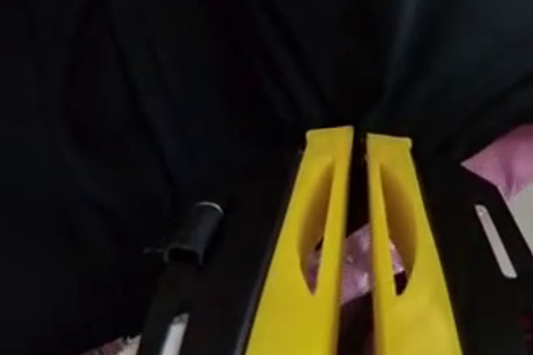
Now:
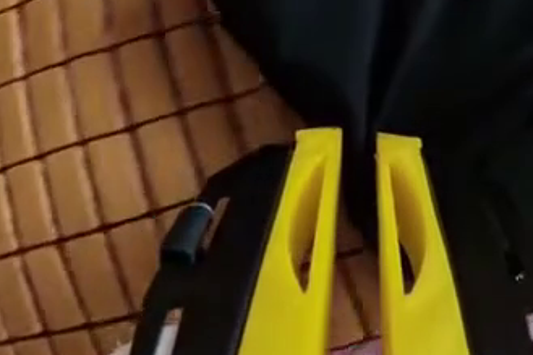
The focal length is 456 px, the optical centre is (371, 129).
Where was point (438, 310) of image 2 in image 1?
moved
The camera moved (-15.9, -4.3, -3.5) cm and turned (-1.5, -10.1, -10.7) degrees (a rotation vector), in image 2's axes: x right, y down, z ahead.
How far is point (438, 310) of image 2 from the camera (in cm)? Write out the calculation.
Same point in image 1: it moved, so can't triangulate
Estimated depth ≈ 7.5 cm
